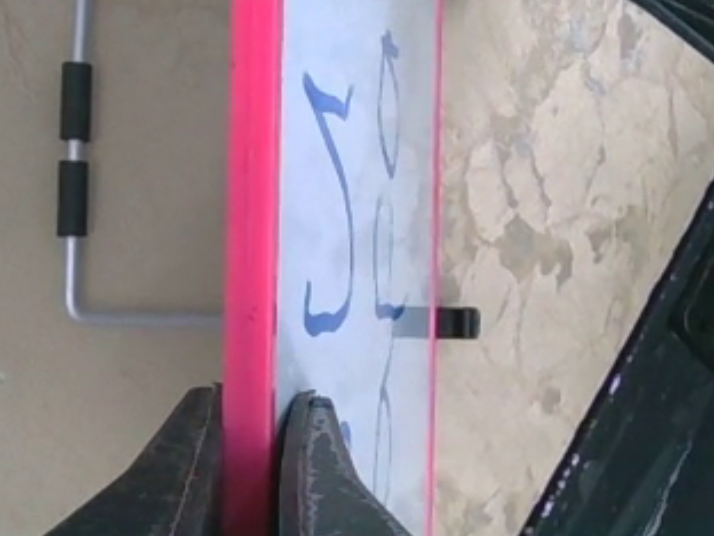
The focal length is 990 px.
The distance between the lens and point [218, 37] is 36.9 cm.
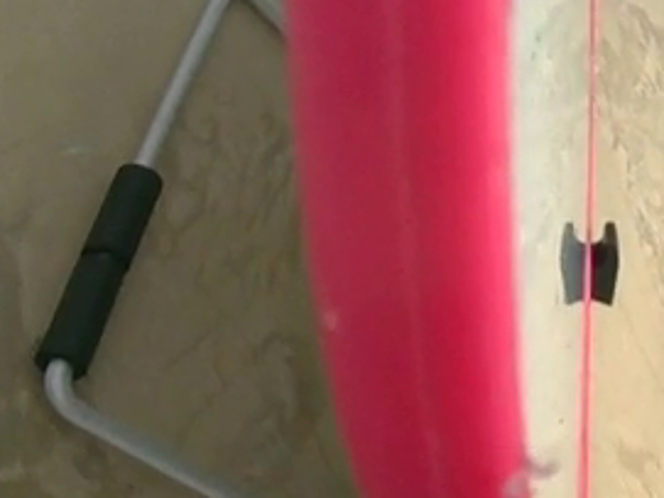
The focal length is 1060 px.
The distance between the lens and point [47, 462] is 22.7 cm.
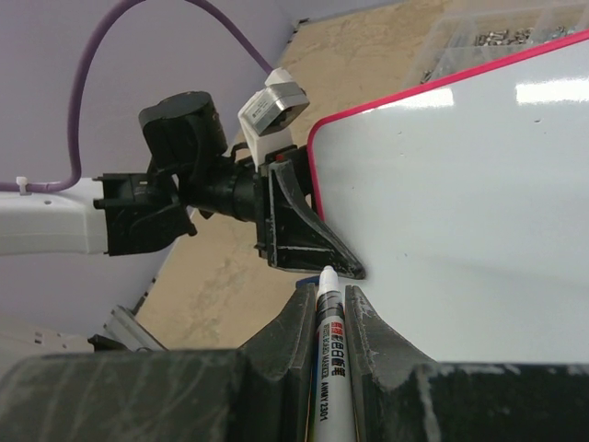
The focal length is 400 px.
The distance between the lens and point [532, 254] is 25.7 cm.
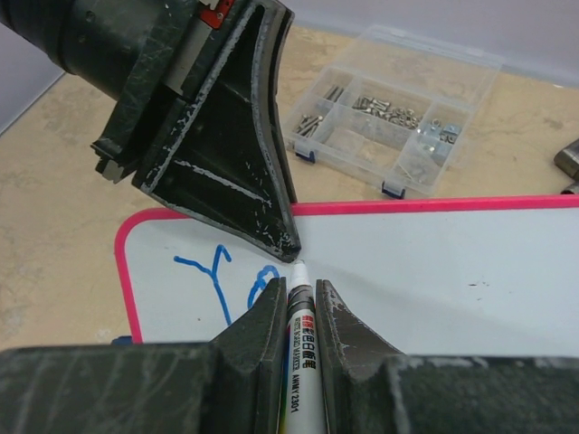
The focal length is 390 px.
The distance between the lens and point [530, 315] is 20.0 cm.
